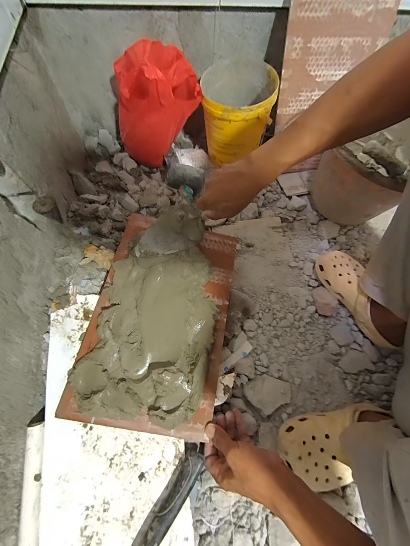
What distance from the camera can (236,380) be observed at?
0.443 meters

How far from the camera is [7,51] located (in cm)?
38.2

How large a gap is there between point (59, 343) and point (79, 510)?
0.242m

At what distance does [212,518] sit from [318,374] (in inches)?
12.76

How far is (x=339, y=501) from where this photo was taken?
1.274ft

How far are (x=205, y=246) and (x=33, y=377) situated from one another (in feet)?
1.285

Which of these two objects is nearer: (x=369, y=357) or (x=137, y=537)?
(x=137, y=537)

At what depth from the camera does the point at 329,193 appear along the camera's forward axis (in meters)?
0.546

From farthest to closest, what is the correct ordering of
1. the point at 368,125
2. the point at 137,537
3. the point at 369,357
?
1. the point at 369,357
2. the point at 137,537
3. the point at 368,125

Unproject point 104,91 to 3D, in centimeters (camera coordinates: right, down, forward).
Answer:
(-29.5, -53.3, 62.8)

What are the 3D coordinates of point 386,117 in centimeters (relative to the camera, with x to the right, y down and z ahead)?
(21.2, -18.2, 25.0)

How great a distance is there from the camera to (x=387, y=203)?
1.640ft

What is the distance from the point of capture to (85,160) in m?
0.682

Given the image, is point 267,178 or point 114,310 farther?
point 114,310

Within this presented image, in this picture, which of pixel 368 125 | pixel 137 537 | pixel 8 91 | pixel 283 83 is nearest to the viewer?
pixel 368 125

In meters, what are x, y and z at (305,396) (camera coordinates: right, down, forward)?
(0.212, 0.262, 0.454)

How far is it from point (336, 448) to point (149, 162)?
2.775 ft

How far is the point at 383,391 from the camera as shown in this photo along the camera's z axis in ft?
1.518

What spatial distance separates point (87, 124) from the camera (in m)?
0.700

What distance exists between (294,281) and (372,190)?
10.04 inches

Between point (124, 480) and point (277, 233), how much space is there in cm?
60.8

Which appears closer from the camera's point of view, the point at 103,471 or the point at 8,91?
the point at 103,471

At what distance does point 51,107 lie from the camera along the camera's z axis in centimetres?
53.4
